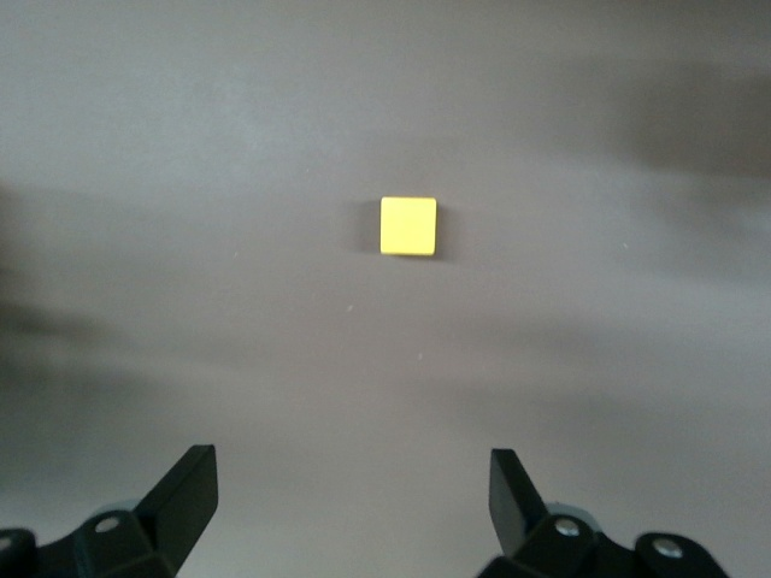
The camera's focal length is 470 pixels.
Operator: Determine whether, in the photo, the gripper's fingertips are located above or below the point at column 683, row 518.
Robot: above
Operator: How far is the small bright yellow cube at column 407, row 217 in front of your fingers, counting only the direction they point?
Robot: roughly 268 mm
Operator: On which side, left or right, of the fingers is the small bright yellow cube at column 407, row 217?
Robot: right
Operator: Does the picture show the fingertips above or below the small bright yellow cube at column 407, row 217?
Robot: below
